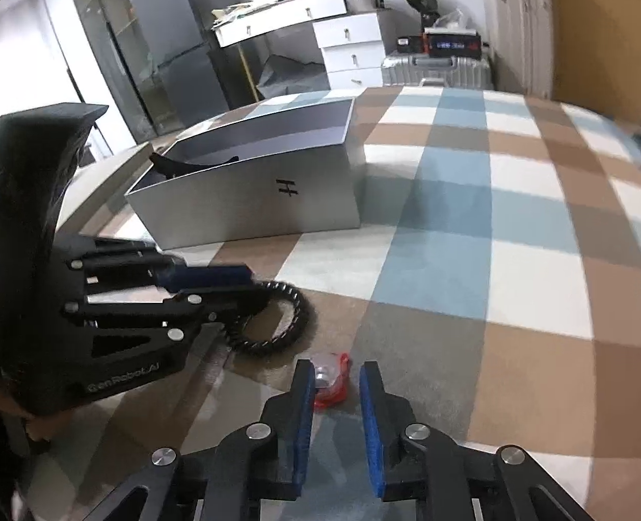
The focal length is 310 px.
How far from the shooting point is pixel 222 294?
0.526 ft

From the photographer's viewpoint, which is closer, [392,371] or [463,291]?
[392,371]

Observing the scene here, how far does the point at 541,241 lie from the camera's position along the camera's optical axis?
16.8 centimetres

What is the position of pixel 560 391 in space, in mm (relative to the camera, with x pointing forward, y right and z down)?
(104, 111, 58)

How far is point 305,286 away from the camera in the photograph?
0.619 feet

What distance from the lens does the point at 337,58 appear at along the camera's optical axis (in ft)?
4.624

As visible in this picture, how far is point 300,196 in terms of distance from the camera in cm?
20.1

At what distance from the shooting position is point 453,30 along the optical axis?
37.37 inches

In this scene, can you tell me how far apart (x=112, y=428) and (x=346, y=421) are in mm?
147

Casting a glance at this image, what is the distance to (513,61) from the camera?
100.2 centimetres

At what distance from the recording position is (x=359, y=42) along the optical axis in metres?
1.299

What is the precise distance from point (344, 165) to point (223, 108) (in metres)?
2.047

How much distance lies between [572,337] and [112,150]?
3.651 m

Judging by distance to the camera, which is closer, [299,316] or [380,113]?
[299,316]

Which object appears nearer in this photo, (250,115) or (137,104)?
(250,115)

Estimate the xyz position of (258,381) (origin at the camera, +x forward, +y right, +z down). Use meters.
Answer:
(0.150, -0.032, 0.061)

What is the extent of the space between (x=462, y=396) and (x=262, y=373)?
0.324 feet

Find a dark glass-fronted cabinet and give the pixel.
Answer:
(113, 42)
